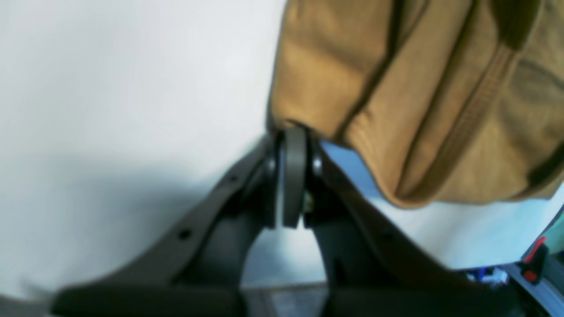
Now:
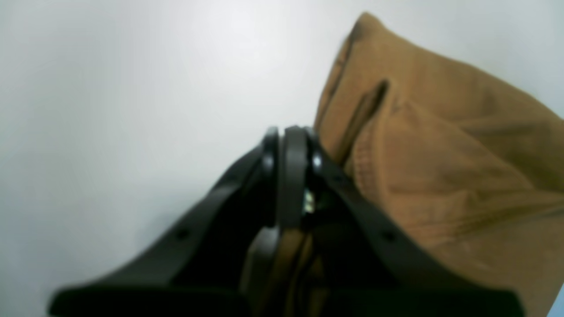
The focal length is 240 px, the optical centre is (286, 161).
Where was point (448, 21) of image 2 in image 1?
out of view
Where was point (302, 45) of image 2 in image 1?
out of view
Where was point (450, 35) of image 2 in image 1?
out of view
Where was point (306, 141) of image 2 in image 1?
on the gripper
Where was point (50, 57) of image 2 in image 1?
out of view
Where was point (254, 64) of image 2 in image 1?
out of view
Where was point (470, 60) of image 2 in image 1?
out of view
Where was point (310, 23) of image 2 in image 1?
out of view
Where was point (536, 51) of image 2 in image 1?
out of view
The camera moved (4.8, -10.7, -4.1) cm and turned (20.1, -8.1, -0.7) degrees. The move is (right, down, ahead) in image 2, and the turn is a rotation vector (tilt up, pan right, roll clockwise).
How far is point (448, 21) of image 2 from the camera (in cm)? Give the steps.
Same point in image 1: out of view, so can't triangulate
Estimated depth: about 11.9 cm
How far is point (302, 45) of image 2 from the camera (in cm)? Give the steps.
Same point in image 1: out of view, so can't triangulate
Estimated depth: about 11.2 cm
